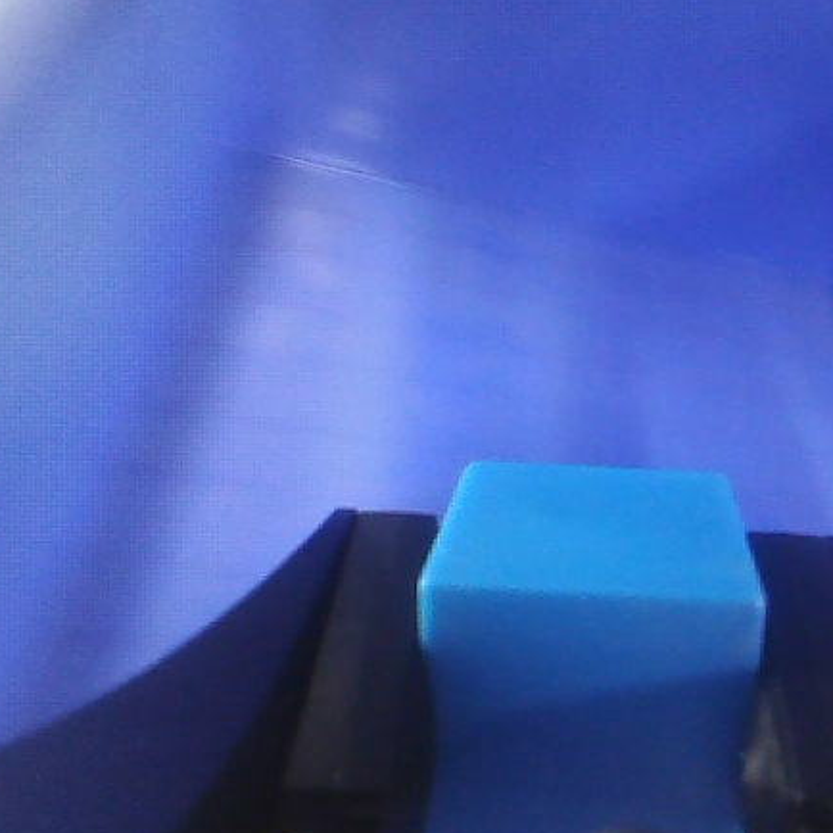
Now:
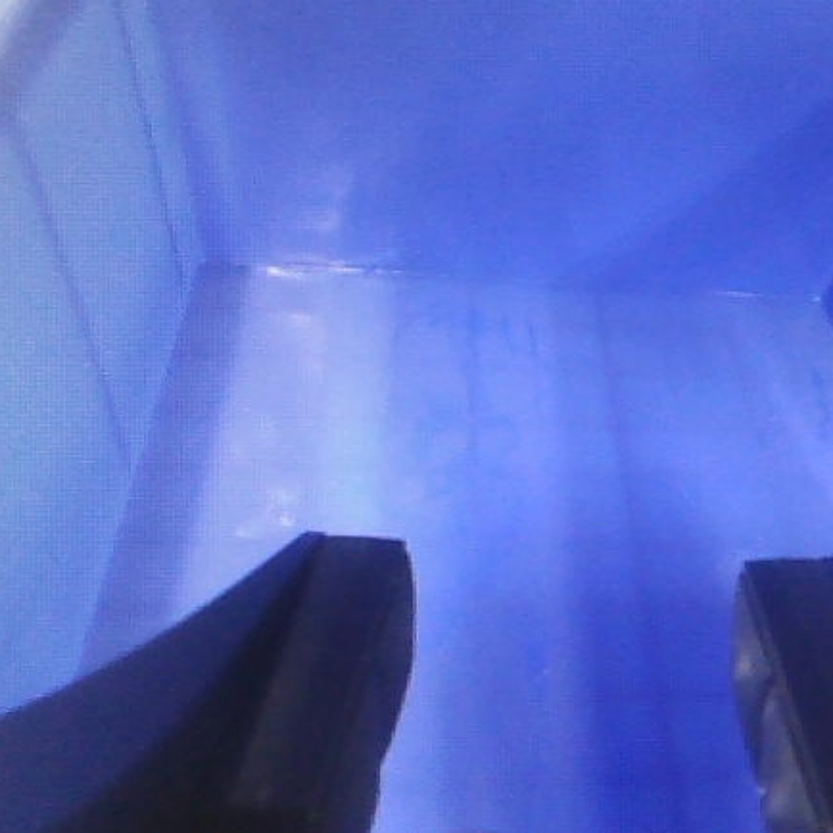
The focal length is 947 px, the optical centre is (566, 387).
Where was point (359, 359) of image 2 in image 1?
[383, 273]
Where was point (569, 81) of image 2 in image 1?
[630, 29]
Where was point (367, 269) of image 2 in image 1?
[398, 181]
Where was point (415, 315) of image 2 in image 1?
[442, 239]
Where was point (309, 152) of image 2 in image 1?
[364, 60]
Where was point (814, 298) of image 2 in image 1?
[831, 280]
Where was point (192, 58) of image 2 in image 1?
out of view
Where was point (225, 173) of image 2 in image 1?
[277, 68]
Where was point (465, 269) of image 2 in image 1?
[496, 201]
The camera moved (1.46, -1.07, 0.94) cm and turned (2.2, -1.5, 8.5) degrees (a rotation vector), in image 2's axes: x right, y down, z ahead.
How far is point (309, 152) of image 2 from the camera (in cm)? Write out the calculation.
In image 1: (364, 60)
Lens distortion: small
Without the rotation = (364, 60) rotated by (-2.2, 1.5, -8.5) degrees = (349, 133)
Disparity in x = 349 - 309 = 40 px
Pixels from centre = 349 - 566 = -217 px
Depth = (focal length · move right - pixels from centre · move ahead) / disparity = (947 · 1.46 - (-217) · 0.94) / 40 = (1382.62 - (-203.98)) / 40 = 1586.6 / 40 = 39.7 cm
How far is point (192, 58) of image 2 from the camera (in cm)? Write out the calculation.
In image 1: out of view, so can't triangulate
Depth by eye ≈ 36.4 cm
